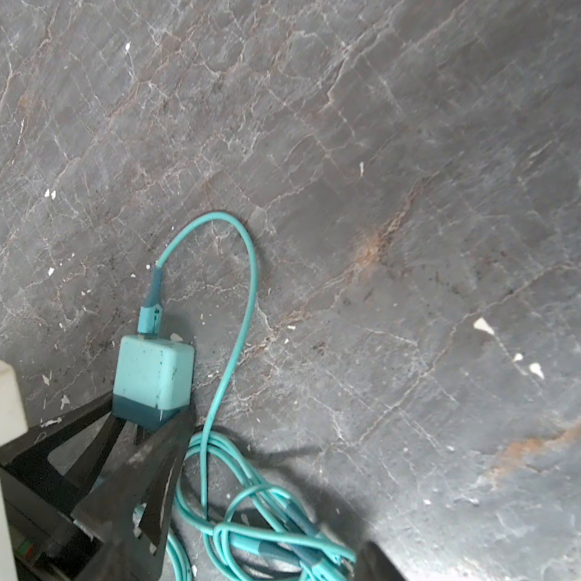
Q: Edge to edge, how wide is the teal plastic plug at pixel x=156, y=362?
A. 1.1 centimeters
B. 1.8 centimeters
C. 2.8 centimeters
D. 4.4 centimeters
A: D
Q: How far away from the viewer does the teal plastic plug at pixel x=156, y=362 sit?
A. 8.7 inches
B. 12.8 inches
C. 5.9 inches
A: A
